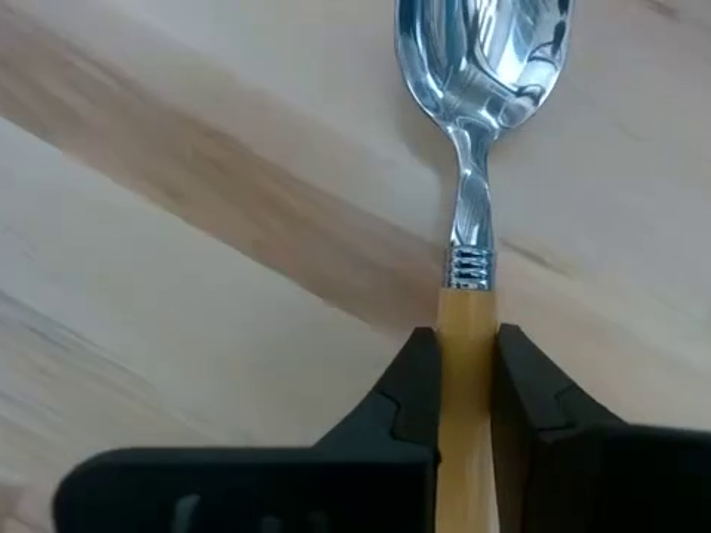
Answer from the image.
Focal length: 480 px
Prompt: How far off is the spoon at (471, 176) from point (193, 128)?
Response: 8.2 cm

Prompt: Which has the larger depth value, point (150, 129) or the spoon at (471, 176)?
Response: Point (150, 129)

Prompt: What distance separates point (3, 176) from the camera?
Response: 14.9 cm

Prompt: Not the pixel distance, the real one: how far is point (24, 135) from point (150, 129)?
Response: 3.7 cm

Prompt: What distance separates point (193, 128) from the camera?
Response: 14.3 cm

